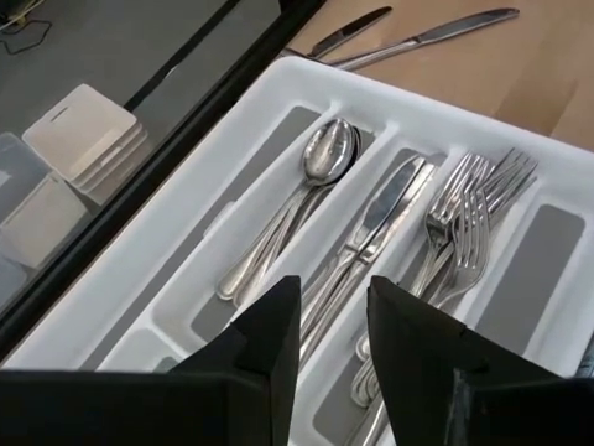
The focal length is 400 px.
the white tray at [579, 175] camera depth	28.6 cm
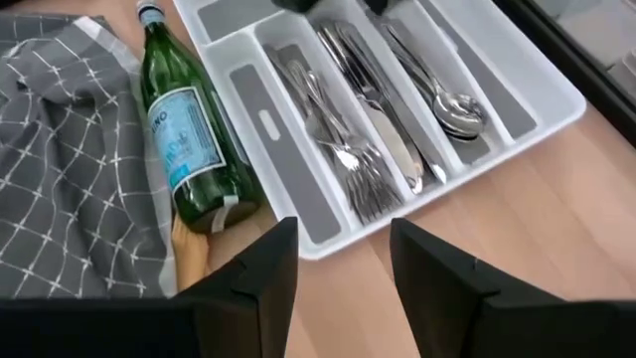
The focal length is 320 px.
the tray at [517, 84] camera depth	35.2 cm
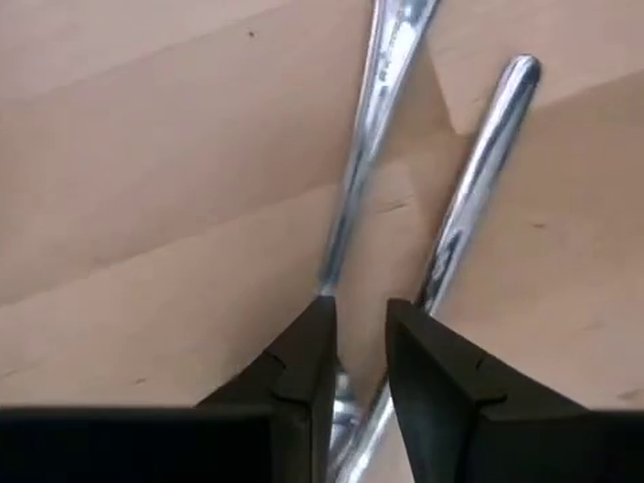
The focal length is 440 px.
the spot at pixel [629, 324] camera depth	14.1 cm
